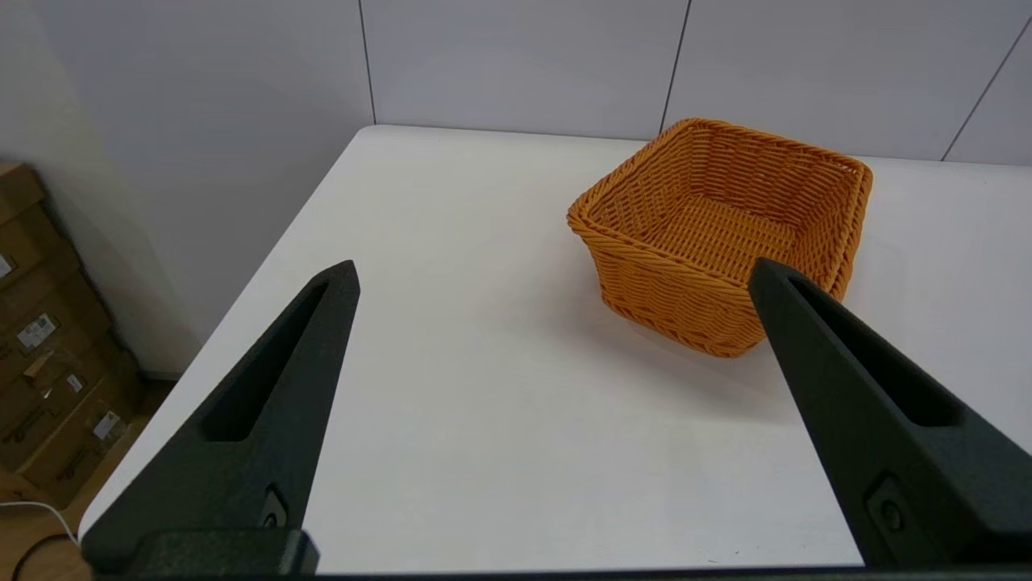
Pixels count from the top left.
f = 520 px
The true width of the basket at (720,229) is 20.9 centimetres.
